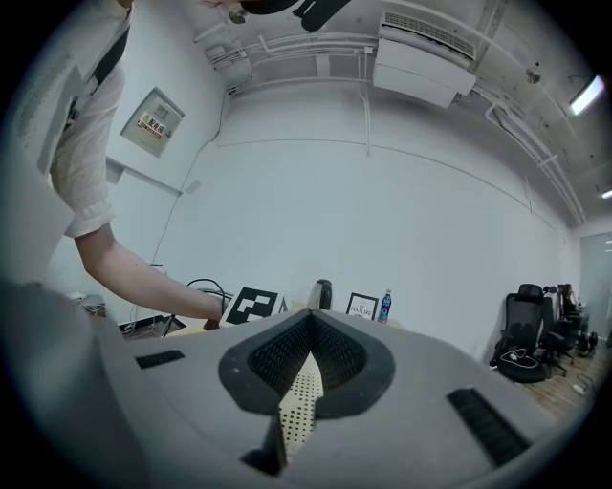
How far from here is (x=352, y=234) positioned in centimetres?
102.8

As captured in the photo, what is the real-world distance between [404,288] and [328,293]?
60.9cm

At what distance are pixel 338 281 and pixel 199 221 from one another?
1462mm

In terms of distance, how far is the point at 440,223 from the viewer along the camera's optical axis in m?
0.919

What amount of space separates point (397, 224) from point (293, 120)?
142.5 centimetres

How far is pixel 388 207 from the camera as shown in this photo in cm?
100.5

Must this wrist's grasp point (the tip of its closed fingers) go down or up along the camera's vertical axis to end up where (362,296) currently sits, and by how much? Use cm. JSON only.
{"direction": "down", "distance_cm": 26.2}

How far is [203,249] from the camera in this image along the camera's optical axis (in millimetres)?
1236

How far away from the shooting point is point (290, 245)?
1.096m

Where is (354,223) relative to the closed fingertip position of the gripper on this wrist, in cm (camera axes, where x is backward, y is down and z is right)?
(-92.9, -19.3, 34.9)

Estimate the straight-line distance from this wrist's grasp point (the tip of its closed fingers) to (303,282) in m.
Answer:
0.975

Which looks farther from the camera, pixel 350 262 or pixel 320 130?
pixel 320 130

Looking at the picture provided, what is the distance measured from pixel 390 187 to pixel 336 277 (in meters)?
0.823

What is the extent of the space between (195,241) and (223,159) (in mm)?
924

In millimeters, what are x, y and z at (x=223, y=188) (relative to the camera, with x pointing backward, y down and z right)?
(-1274, -533, -843)

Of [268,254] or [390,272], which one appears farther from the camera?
[268,254]

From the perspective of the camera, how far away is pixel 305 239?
1.082 m

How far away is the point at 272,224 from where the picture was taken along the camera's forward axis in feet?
3.737

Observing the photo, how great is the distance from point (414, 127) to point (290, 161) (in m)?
1.323

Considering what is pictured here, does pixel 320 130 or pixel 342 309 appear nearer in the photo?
pixel 342 309

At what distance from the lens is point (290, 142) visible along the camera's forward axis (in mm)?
1211

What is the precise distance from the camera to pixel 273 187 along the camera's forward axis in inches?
46.33

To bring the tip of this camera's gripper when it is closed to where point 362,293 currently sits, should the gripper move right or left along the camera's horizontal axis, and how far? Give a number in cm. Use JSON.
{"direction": "right", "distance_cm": 39.9}

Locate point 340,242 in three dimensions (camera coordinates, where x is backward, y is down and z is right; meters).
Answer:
(-1.036, 0.001, 0.240)

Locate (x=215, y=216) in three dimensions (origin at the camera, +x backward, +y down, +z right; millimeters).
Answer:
(-1249, -248, -892)
